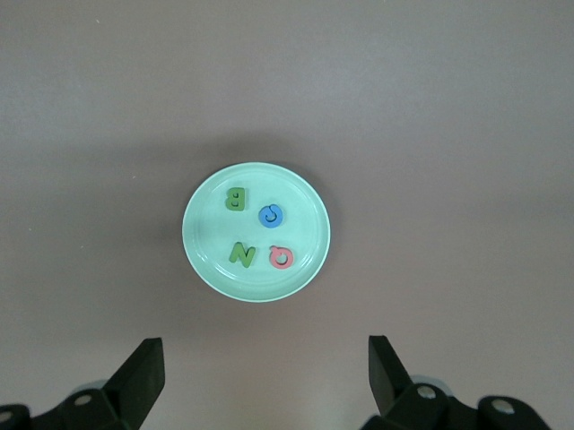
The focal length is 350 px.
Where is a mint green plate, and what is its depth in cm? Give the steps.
Location: (221, 219)
Endpoints: (182, 232), (329, 232)
Apparent size = 329 - 182 = 147 px
Real size ≈ 19.7 cm
Depth = focal length * real size / apparent size = 350 * 19.7 / 147 = 46.9 cm
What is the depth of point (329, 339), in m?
0.54
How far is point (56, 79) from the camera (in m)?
0.43
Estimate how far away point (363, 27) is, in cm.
41.9
